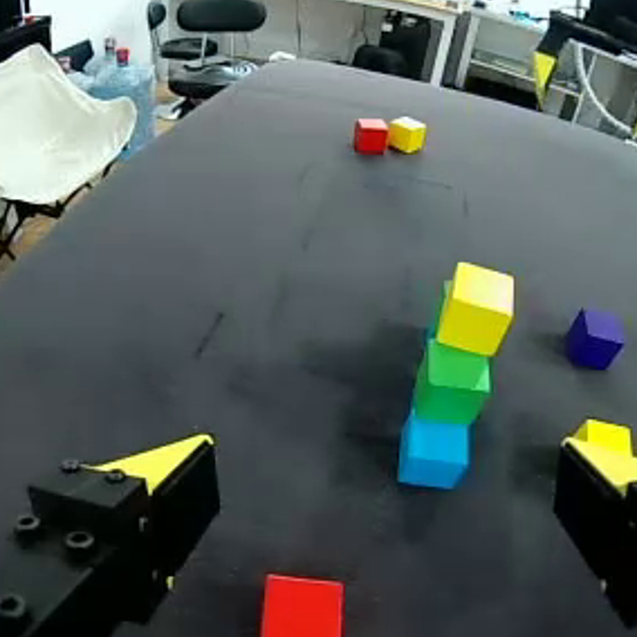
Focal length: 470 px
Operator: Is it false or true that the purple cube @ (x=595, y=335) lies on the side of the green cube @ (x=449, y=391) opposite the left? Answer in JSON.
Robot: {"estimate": "true"}
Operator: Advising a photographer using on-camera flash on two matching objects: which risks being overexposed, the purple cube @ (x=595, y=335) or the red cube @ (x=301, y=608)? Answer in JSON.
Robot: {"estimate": "the red cube"}
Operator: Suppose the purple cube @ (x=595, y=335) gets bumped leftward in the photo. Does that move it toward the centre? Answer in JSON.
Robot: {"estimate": "yes"}
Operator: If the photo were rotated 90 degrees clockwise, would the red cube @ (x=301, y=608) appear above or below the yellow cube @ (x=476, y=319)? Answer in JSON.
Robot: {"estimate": "above"}
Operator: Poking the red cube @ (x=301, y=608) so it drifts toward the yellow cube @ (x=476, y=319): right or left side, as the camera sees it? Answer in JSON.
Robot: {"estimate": "left"}
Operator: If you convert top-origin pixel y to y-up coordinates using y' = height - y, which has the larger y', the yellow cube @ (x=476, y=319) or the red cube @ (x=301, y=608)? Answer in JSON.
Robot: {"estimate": "the yellow cube"}
